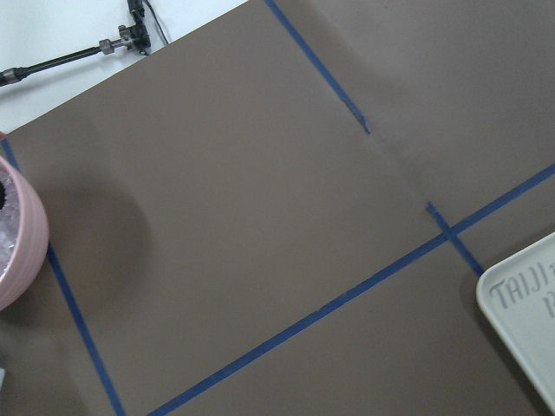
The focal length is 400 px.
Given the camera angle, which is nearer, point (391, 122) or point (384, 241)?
point (384, 241)

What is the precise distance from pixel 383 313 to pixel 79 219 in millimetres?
363

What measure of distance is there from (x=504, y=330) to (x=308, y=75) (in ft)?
1.171

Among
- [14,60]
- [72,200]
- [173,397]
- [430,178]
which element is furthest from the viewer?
[14,60]

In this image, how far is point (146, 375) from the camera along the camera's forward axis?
42.3cm

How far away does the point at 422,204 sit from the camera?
17.51 inches

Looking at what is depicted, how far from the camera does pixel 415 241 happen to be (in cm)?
43.4

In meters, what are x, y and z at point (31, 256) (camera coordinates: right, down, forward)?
(-0.243, 0.046, 0.397)

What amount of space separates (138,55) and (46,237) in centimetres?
32.0

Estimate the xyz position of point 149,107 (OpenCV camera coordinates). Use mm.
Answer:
(-163, -131, 511)

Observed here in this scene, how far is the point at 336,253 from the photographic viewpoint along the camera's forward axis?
439 mm

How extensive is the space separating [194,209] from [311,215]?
0.445 ft

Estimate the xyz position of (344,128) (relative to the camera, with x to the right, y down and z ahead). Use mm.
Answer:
(79, -97, 478)

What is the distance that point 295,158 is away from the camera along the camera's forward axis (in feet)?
1.554

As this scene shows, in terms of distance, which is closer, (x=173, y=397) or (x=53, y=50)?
(x=173, y=397)

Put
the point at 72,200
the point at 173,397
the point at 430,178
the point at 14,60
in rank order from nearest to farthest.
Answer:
the point at 173,397
the point at 430,178
the point at 72,200
the point at 14,60

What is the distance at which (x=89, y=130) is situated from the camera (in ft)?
1.676

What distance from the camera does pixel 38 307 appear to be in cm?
45.4

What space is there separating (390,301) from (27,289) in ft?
1.334

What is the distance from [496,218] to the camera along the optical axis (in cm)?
43.3

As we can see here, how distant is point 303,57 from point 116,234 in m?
0.315

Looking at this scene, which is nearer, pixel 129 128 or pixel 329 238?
pixel 329 238

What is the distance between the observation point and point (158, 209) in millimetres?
473
